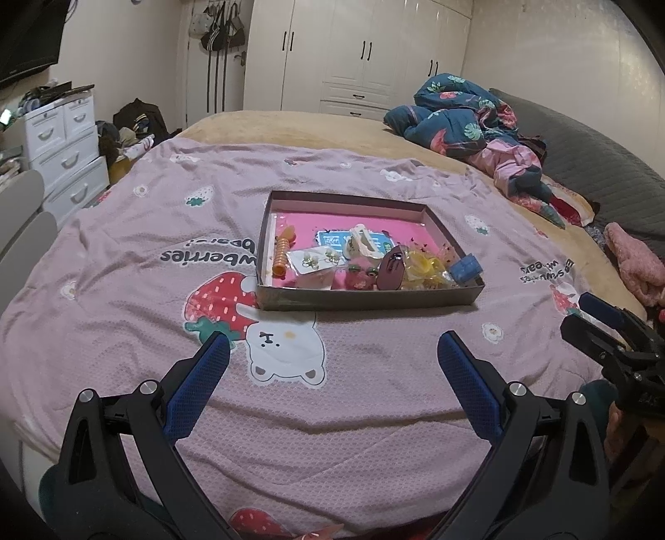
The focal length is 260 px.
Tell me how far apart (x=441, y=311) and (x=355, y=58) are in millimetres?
2746

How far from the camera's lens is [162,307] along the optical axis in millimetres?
243

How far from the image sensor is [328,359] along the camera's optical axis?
240 millimetres

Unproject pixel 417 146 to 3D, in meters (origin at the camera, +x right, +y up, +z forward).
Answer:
(0.436, 0.608, 1.170)

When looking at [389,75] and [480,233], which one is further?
[389,75]

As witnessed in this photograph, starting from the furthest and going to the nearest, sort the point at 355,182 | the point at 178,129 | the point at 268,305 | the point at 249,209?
the point at 178,129, the point at 355,182, the point at 249,209, the point at 268,305

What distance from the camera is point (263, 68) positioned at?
1.930 metres

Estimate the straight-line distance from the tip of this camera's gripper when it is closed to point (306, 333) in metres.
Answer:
0.137

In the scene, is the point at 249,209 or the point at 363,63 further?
the point at 363,63

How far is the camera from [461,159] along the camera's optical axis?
111.4 centimetres

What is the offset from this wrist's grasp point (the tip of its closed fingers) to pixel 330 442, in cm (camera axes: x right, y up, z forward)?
(-0.2, -11.3, 4.6)

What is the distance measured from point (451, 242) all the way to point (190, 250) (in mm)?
413

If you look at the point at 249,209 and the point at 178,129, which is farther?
the point at 178,129

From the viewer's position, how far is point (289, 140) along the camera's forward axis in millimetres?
856

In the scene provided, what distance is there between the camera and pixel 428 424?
0.641 feet

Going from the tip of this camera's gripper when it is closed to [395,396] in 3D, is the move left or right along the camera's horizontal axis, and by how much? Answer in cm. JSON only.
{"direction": "right", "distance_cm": 6.1}

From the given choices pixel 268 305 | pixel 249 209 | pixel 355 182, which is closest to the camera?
pixel 268 305

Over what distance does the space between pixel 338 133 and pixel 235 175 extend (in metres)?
0.718

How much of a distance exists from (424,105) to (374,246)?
4.450 feet

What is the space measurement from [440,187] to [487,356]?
0.532 meters

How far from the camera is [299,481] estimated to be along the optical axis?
146 millimetres

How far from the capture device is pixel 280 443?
0.550 feet

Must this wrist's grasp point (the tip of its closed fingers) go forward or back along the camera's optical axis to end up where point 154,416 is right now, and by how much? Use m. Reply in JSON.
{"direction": "back", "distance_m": 0.082}

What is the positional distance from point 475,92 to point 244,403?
1679mm

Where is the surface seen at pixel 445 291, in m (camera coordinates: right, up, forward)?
(0.143, -0.034, 0.300)

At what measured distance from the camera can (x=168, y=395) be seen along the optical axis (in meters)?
0.061

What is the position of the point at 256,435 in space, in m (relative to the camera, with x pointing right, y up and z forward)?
(-0.062, -0.140, 0.169)
